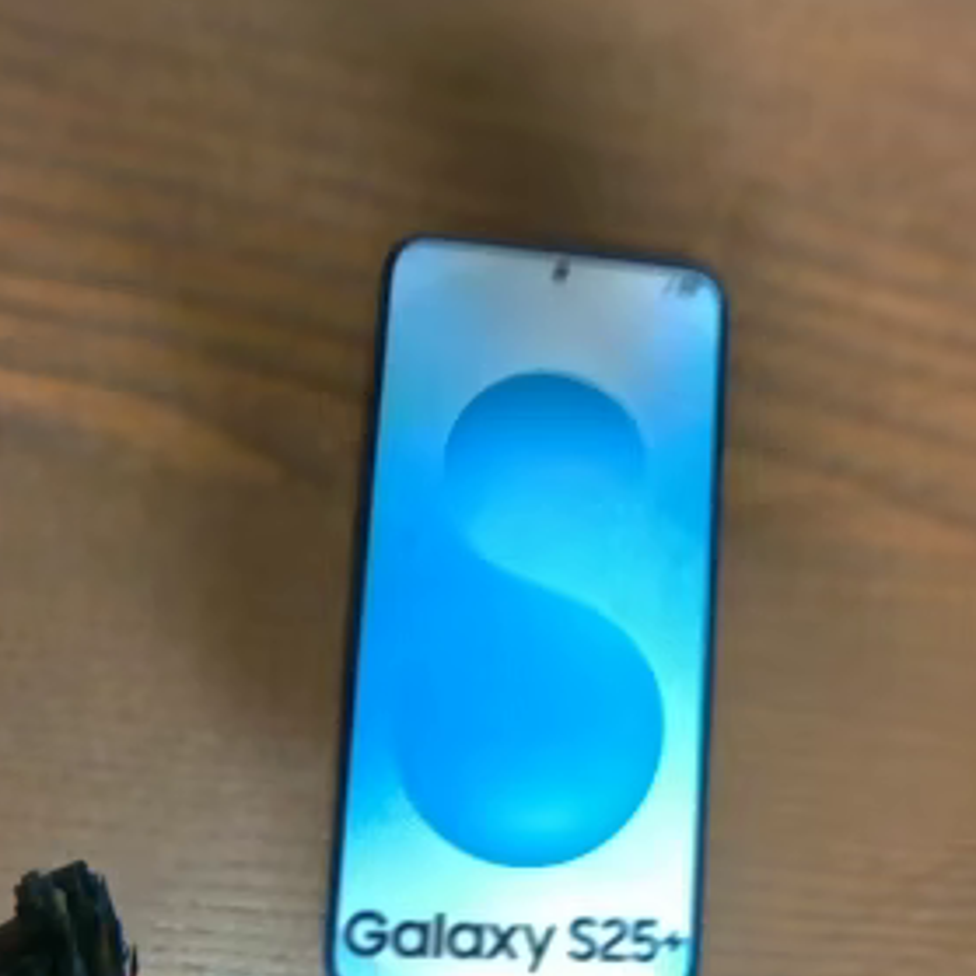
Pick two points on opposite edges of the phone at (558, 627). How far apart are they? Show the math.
Real span ≈ 7.5 cm
Edge pixels: (351, 618), (711, 635)
Span in pixels = √((711 - 351)² + (635 - 618)²) = 360 px
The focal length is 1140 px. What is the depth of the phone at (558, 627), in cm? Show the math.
Depth = focal length · real span / span in pixels = 1140 · 7.5 / 360 = 23.8 cm
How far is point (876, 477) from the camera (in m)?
0.26
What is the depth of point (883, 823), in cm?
25.4
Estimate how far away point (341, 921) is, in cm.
22.1
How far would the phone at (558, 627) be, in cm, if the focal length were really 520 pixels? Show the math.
Depth = focal length · real span / span in pixels = 520 · 7.5 / 360 = 10.8 cm
